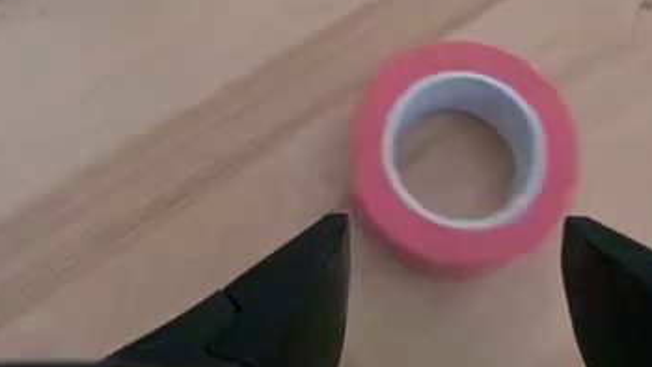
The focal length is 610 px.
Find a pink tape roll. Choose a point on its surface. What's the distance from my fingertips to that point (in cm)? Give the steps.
Where the fingertips would meet: at (464, 242), depth ≈ 10.9 cm
Pink tape roll: at (455, 75), depth ≈ 15.7 cm
Ahead = object depth - fingertip depth = 15.7 - 10.9 = 4.8 cm
Right of the fingertips ≈ 0.2 cm
Down from the fingertips ≈ -3.5 cm
Straight-line distance = √(ahead² + right² + down²) = √(4.8² + 0.2² + (-3.5)²) = 5.9 cm
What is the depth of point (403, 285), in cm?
16.3
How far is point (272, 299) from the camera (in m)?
0.072
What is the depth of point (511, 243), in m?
0.145
